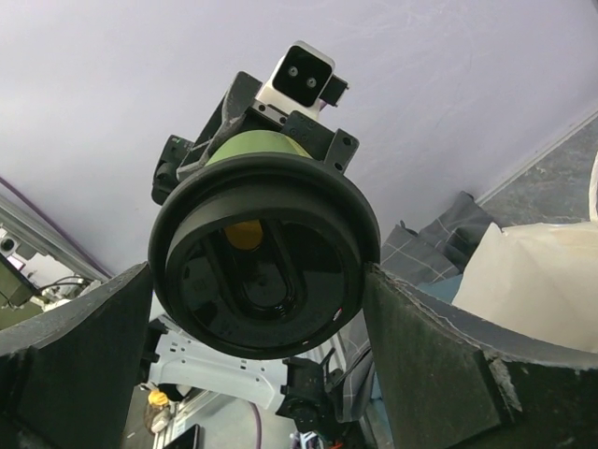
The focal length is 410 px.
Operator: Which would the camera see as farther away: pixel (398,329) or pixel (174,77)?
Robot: pixel (174,77)
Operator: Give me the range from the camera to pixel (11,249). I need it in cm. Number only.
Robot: 73.0
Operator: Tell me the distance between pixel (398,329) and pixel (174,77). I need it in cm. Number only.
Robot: 68.0
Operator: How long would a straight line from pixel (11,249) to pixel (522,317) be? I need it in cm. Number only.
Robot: 83.6
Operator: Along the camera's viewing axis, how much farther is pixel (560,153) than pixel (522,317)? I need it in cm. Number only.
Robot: 35.6
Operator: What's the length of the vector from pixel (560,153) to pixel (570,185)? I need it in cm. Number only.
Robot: 8.4
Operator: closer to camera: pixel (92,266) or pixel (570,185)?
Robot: pixel (570,185)
